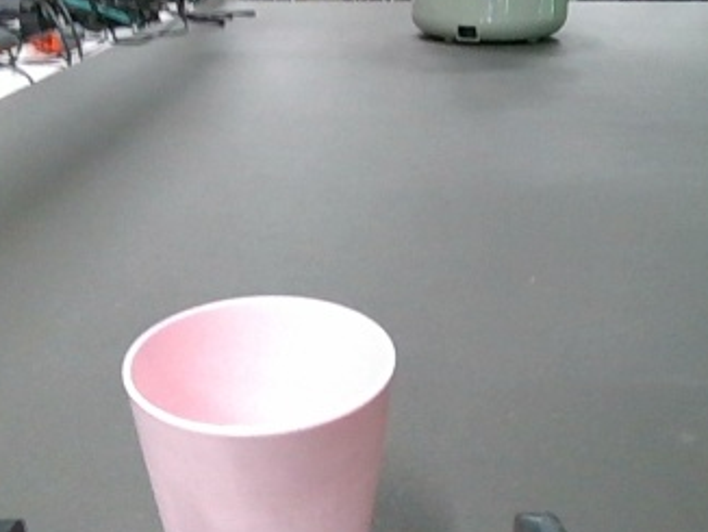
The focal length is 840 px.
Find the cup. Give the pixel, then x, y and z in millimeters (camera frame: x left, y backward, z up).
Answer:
(261, 465), at (23, -209, -50)

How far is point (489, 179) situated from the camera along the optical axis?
65.9cm

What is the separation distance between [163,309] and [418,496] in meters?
0.196

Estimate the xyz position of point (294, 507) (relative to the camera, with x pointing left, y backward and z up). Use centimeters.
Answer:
(1.6, -21.7, -6.2)

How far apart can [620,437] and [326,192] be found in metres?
0.341

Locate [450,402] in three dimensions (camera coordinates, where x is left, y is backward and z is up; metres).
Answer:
(-0.041, -0.363, -0.059)

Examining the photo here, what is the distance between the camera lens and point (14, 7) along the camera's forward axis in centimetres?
139.8

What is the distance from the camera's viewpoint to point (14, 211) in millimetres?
590

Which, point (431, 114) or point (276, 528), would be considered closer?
point (276, 528)

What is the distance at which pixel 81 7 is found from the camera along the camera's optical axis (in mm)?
1448

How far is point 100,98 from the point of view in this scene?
0.945 m

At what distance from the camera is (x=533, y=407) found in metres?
0.361

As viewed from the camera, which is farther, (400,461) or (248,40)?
(248,40)

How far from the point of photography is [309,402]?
269 millimetres

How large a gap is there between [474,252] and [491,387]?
0.160 m

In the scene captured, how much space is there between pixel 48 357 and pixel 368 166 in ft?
1.167

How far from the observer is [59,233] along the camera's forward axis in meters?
0.553

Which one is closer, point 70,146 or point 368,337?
point 368,337
